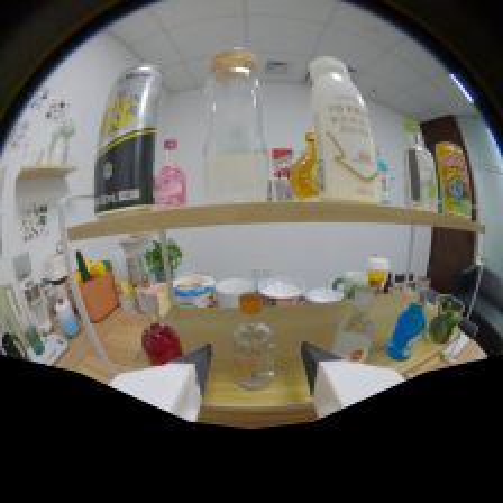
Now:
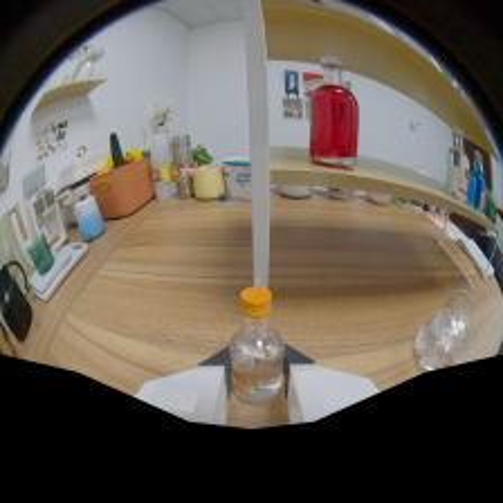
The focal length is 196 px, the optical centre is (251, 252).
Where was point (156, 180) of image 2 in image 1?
[118, 292]
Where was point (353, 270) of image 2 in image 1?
hidden
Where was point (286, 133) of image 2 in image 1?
hidden
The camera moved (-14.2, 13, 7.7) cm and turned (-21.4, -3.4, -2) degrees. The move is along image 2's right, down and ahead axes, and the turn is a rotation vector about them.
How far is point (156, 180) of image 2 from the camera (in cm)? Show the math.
In image 1: (118, 292)
Lens distortion: too large to triangulate
Depth by eye ≈ 53.6 cm
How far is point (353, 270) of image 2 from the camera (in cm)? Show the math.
In image 1: hidden, so can't triangulate
Depth by eye ≈ 27.0 cm
